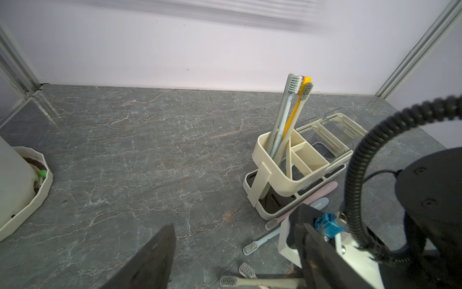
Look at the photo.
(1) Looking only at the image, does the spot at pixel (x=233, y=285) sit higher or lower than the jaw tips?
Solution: lower
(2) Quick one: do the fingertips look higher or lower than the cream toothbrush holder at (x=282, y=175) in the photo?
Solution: lower
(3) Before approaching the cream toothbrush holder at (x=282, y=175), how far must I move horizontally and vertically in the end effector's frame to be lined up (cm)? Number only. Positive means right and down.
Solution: [6.0, 3.4]
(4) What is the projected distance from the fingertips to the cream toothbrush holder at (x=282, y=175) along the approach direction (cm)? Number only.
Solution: 9.6
